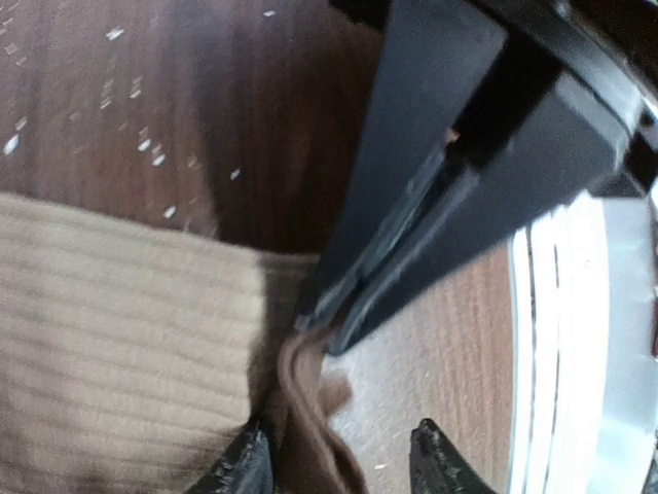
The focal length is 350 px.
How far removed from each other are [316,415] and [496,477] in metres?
0.131

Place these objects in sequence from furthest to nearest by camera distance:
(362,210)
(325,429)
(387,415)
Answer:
(387,415), (325,429), (362,210)

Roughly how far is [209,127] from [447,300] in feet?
0.343

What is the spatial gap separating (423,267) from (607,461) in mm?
384

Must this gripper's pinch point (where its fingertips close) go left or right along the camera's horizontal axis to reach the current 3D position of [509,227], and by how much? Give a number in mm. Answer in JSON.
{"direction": "right", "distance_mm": 29}

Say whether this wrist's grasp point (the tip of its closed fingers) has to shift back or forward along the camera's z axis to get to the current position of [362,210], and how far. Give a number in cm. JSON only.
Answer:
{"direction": "back", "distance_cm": 3.1}

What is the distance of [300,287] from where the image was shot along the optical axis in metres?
0.102

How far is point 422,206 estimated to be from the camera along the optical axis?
2.42 inches

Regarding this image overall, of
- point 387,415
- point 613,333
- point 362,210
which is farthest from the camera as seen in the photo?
point 613,333

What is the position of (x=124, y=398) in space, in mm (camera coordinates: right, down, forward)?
(-58, 39, 77)

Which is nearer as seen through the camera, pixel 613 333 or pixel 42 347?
pixel 42 347

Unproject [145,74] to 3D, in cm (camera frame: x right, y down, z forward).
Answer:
(-5.6, -5.3, 8.1)

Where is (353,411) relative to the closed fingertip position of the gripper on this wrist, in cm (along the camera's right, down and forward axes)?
(0.4, -0.1, 1.7)

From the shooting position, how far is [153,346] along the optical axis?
0.082 m

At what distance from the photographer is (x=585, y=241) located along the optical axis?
0.618 ft

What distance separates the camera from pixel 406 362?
12.0 cm

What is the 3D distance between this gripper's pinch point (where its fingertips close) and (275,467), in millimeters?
25

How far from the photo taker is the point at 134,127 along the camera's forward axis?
0.080 meters

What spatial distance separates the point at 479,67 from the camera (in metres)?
0.047

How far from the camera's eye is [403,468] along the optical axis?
0.120 m

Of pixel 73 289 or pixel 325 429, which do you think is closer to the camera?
pixel 73 289

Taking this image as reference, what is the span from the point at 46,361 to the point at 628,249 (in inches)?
15.08

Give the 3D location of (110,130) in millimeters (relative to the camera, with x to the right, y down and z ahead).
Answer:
(-63, -35, 77)

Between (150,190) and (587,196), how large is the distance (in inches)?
9.79

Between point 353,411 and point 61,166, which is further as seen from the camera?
point 353,411

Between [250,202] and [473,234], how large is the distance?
0.063m

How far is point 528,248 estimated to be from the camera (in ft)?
0.520
